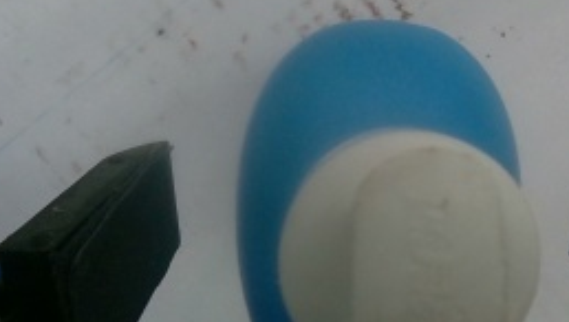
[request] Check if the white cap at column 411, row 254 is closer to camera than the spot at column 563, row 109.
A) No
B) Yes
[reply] B)
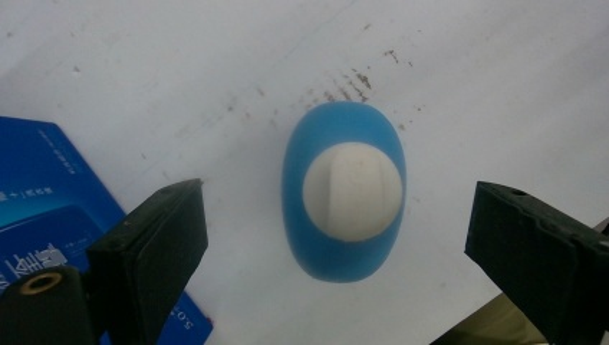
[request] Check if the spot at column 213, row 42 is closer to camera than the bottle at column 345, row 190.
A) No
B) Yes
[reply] A)
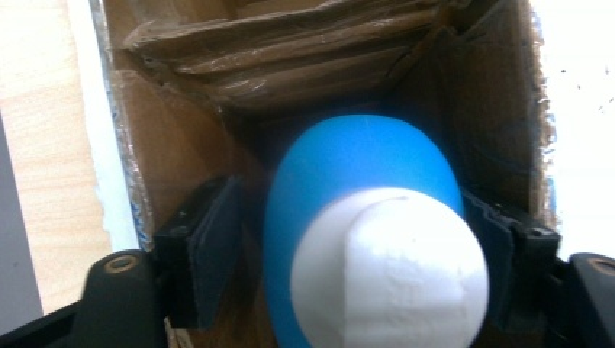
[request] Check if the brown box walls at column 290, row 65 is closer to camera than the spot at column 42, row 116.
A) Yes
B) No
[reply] A)
